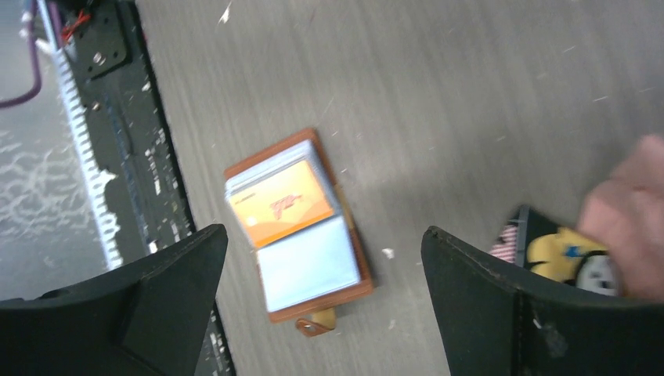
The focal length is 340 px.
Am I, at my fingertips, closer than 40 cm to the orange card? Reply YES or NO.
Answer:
YES
